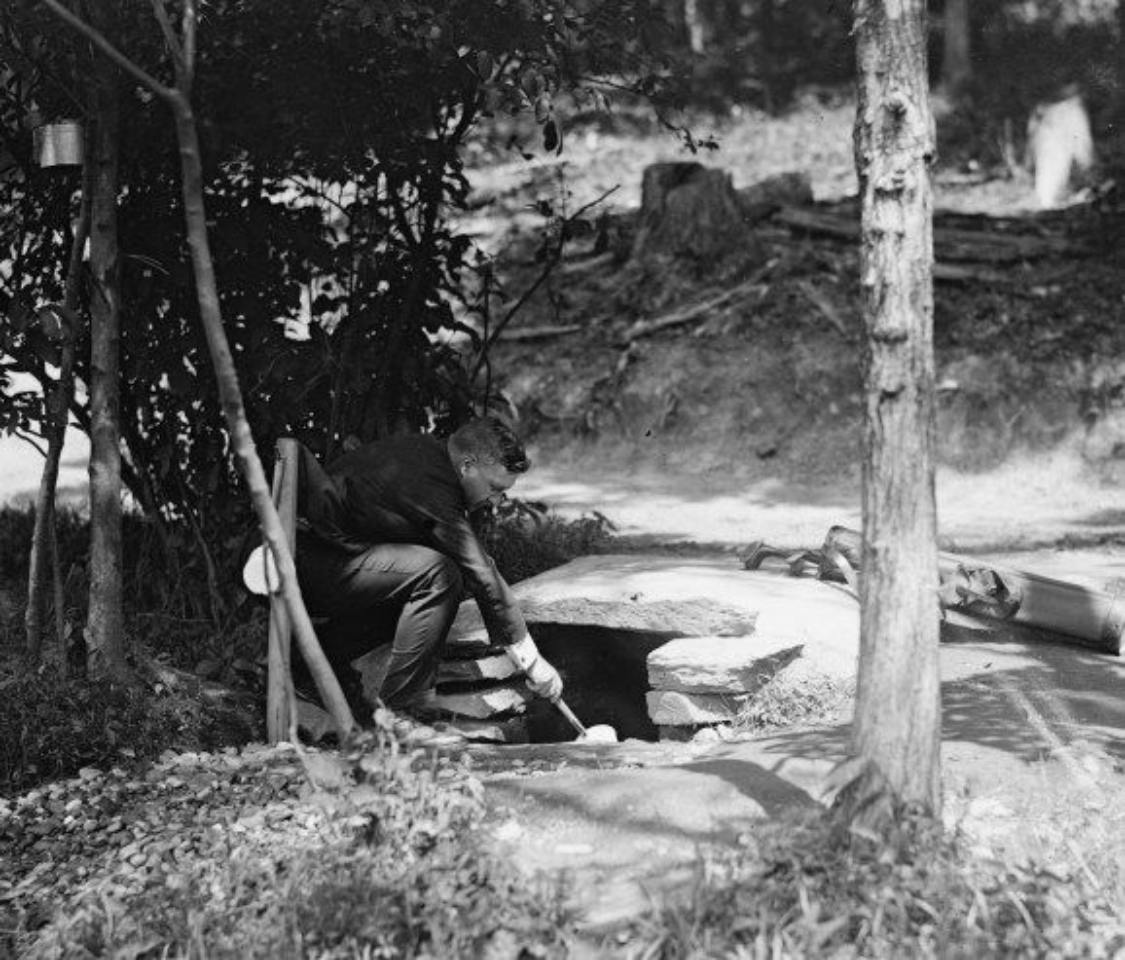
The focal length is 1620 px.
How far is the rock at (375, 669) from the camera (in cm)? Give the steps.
Endpoints: (371, 649), (371, 703)
Actual span ≈ 23.7 cm
Span in the image = 703 − 649 = 54 px
Distance = focal length × actual span ÷ span in the image = 1620 × 23.7 ÷ 54 = 711.0 cm
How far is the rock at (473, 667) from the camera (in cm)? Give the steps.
Endpoints: (437, 677), (515, 667)
Actual span ≈ 35.3 cm
Span in the image = √((515 − 437)² + (677 − 667)²) = 79 px
Distance = focal length × actual span ÷ span in the image = 1620 × 35.3 ÷ 79 = 723.9 cm
